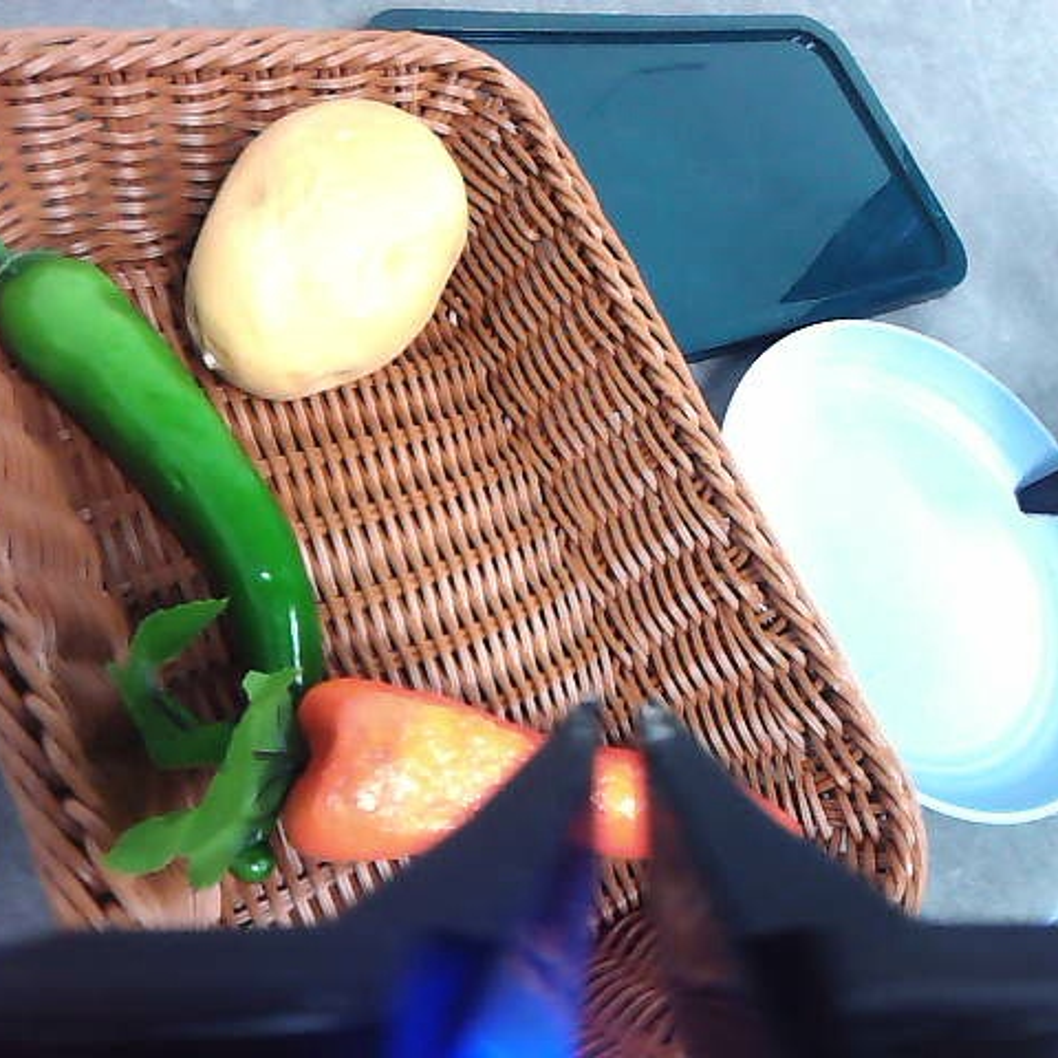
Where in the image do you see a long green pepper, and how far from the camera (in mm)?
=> (153, 406), 245 mm
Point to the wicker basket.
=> (563, 508)
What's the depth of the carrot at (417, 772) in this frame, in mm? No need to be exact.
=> 217 mm
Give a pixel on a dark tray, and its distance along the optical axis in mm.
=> (748, 166), 453 mm
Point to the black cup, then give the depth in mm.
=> I can't tell, because I don't see any black cup.
